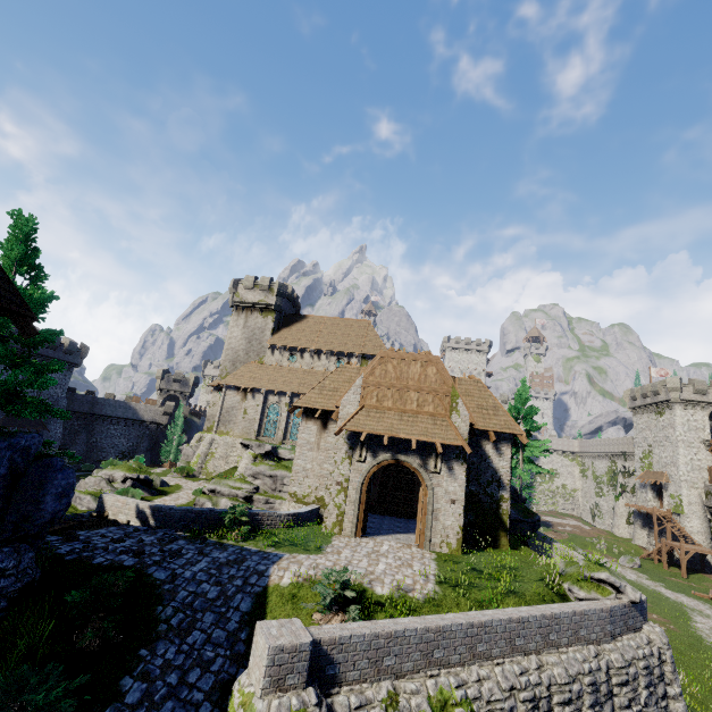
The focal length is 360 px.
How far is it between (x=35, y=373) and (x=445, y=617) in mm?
13930

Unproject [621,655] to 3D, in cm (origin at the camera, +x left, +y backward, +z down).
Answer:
(-886, -1210, 1000)

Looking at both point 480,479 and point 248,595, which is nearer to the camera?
point 248,595

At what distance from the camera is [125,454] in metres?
56.9

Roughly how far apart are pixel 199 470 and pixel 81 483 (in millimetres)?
13036

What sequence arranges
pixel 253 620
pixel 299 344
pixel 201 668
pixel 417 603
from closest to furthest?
pixel 201 668
pixel 253 620
pixel 417 603
pixel 299 344

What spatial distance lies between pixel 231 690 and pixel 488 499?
15.0 meters

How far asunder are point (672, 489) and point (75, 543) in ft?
205

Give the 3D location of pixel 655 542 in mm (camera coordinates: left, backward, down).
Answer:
(-38409, -46419, 23902)

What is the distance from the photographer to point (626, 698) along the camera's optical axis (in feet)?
37.8

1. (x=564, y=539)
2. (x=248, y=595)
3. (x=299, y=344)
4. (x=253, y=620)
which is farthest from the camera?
(x=564, y=539)

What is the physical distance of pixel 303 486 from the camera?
20714 millimetres

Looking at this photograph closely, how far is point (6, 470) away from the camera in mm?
8945

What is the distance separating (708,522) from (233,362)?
6112cm

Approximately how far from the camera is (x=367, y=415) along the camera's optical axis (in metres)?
18.0

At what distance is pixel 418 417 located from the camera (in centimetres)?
1784

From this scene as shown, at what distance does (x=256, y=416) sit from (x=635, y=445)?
185 feet

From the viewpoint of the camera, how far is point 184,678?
8068 mm

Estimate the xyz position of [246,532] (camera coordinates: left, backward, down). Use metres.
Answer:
(4.31, -14.42, 6.98)

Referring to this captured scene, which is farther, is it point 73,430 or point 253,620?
point 73,430

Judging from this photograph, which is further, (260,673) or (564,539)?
(564,539)

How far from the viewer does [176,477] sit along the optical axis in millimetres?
36323

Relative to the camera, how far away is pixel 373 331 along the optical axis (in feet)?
153
